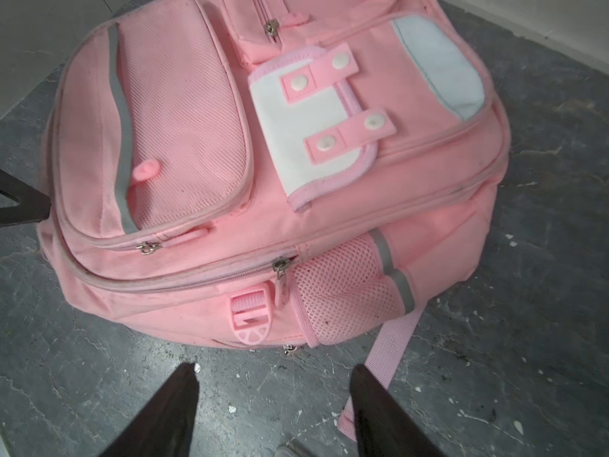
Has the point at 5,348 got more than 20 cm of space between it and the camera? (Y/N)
Y.

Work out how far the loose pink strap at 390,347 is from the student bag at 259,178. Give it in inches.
8 in.

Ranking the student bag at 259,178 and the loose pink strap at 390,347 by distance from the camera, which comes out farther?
The loose pink strap.

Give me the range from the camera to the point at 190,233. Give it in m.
0.17 m.

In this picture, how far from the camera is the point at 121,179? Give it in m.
0.18 m.

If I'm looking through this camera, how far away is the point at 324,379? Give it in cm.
25 cm.

